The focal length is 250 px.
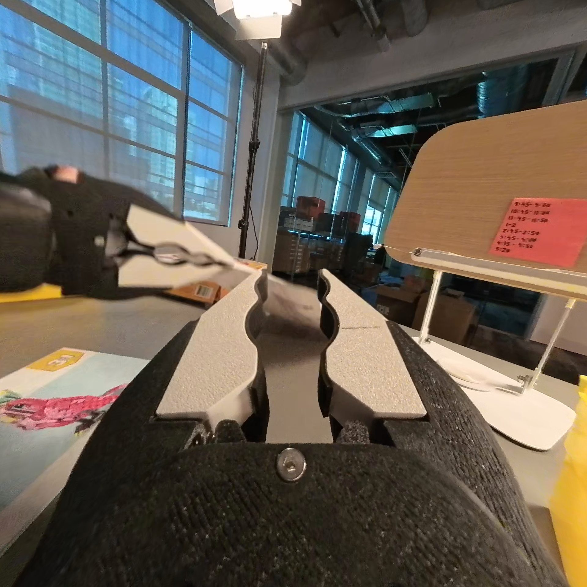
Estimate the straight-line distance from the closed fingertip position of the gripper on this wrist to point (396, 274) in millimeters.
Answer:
4858

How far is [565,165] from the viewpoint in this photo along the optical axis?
294mm

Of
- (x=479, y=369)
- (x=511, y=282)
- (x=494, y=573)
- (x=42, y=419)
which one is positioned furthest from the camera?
(x=479, y=369)

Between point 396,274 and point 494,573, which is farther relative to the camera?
point 396,274

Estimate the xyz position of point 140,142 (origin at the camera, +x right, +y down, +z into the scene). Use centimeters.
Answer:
(-163.8, -161.8, 263.6)

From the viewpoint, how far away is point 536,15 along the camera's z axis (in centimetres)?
182.9

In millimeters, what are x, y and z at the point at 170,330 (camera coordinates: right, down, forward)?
(-179, 53, 358)

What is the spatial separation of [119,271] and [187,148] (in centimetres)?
352.3

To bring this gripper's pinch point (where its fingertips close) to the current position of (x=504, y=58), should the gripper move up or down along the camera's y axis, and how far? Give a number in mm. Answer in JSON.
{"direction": "up", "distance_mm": 1855}

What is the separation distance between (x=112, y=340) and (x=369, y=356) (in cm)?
33.7

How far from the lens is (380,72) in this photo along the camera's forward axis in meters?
2.525

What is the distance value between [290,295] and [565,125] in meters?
0.399

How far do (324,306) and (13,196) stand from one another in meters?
0.128

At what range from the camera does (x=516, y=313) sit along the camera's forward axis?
10.817 feet

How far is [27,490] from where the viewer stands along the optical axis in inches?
5.56

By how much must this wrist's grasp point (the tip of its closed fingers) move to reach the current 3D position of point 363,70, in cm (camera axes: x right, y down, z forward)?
(74.9, -235.1, 246.2)

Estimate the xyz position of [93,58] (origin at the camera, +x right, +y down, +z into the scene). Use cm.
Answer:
(-178.3, -209.3, 219.1)

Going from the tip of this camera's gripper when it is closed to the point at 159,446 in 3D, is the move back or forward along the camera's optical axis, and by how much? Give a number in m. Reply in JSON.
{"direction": "back", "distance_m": 0.097}

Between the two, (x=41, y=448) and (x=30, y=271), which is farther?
(x=41, y=448)

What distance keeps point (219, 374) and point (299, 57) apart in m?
3.942

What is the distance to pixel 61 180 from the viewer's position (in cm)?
15.8

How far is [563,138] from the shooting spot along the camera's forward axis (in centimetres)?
30.0

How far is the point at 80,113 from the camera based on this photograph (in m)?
2.228

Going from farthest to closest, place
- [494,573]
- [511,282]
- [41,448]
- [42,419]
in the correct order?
1. [511,282]
2. [42,419]
3. [41,448]
4. [494,573]

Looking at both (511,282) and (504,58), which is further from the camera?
(504,58)

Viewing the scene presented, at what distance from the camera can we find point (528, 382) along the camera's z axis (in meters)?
0.324

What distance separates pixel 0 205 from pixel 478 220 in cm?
44.6
